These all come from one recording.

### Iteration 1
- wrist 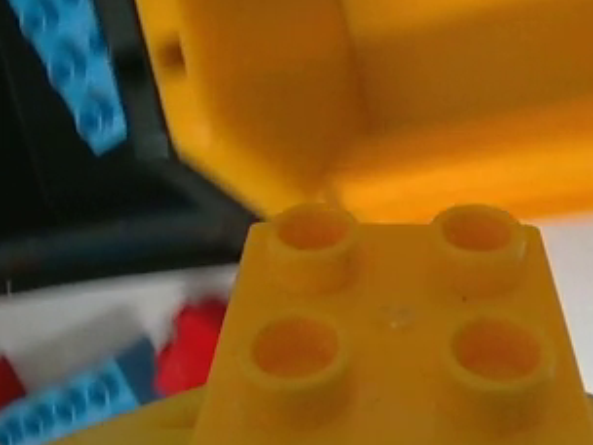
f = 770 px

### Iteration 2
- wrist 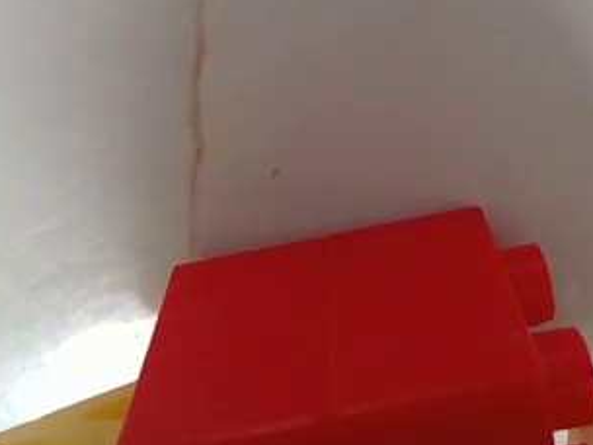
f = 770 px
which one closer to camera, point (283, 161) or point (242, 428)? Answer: Point (242, 428)
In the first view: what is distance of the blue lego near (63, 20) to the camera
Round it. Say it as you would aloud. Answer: Twenty-two centimetres
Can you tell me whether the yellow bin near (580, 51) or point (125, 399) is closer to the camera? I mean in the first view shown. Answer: The yellow bin near (580, 51)
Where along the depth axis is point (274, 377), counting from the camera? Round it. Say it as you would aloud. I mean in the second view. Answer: Seven centimetres
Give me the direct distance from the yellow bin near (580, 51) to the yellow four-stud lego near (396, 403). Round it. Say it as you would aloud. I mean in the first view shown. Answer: Fourteen centimetres
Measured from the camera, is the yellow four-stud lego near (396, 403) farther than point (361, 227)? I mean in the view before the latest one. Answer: Nope
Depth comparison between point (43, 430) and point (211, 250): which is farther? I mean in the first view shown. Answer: Point (43, 430)
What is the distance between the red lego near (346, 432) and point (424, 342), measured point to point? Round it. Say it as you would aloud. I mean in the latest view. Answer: One centimetre
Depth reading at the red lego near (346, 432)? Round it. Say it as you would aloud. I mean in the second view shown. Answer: Seven centimetres
